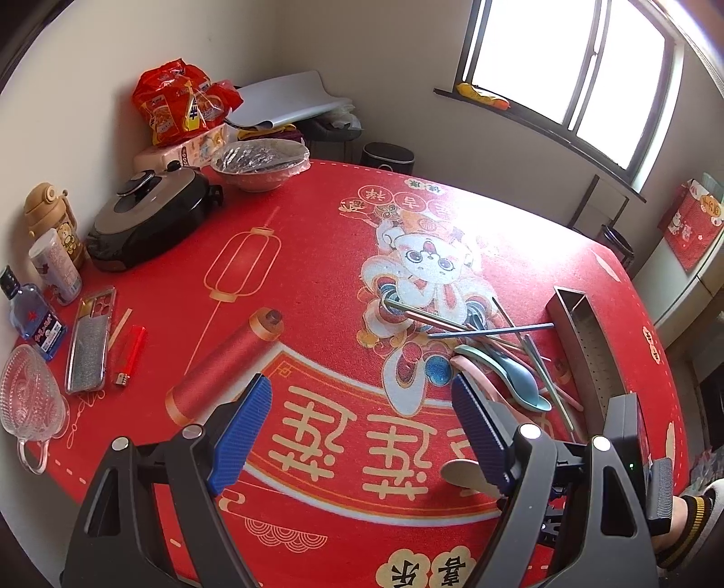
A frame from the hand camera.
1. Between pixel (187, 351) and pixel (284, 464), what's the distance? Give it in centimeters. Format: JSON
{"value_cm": 17.0}
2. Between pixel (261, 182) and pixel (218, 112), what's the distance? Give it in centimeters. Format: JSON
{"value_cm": 33.4}
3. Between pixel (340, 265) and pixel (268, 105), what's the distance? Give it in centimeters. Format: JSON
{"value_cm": 75.5}
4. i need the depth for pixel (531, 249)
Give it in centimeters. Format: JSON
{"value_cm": 51.7}
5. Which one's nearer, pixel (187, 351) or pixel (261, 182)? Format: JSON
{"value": "pixel (187, 351)"}
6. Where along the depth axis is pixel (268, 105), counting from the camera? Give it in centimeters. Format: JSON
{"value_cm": 73.8}
